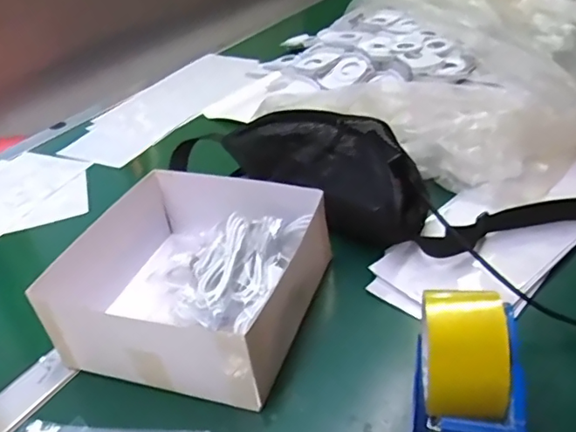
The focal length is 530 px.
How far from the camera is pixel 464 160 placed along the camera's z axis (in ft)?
2.11

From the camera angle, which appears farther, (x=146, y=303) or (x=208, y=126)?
(x=208, y=126)

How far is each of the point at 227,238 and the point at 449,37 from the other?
1.848 ft

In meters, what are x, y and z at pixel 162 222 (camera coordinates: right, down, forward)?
(-0.145, 0.008, 0.634)

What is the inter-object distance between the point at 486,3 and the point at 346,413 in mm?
827

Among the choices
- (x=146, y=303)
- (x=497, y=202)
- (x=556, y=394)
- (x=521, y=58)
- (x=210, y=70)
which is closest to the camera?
(x=556, y=394)

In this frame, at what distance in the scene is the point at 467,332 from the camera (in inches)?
14.52

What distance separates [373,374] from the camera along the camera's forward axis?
46.7cm

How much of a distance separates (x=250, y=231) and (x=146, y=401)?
7.10 inches

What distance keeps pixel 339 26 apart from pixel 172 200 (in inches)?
22.72

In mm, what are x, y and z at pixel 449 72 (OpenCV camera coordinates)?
(246, -217, 790)

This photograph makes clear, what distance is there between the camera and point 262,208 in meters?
0.58

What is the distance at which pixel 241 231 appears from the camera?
518 mm

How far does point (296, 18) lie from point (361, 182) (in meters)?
1.26

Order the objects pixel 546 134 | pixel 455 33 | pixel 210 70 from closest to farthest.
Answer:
pixel 546 134, pixel 455 33, pixel 210 70

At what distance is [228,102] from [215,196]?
38.9 centimetres

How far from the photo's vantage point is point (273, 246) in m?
0.54

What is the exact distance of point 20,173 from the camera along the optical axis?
0.82 meters

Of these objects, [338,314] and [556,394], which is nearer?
[556,394]

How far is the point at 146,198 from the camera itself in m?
0.59

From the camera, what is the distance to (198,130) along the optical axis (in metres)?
0.91

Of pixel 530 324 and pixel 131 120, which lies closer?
pixel 530 324

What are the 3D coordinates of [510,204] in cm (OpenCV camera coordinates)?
(25.6, -1.3, 59.3)
